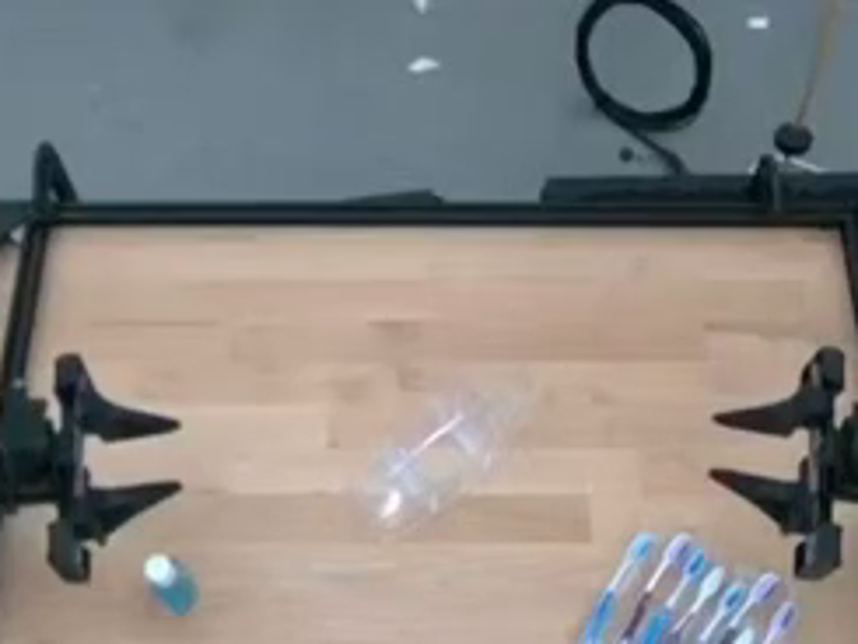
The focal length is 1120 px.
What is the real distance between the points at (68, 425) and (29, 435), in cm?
8.6
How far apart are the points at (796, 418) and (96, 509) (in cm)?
54.8
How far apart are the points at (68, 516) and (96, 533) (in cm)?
2.9
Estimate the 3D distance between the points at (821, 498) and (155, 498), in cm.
51.8
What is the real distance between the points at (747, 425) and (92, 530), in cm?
52.0
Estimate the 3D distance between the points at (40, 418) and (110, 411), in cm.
7.8
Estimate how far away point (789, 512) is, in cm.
86.2
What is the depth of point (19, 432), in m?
0.810
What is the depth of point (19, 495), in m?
0.862
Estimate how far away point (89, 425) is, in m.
0.910
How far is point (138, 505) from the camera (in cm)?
87.3
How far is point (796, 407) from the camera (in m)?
0.875
